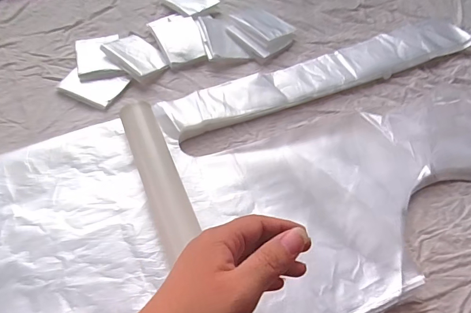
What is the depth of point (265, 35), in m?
0.533
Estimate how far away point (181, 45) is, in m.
0.530
